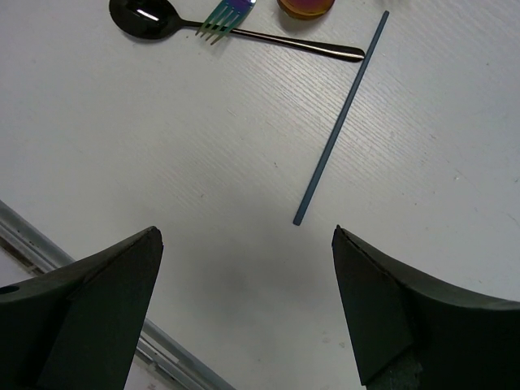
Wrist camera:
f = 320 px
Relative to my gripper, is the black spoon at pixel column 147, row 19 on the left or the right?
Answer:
The answer is left.
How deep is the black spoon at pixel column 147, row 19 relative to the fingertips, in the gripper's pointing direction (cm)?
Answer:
19.5 cm.
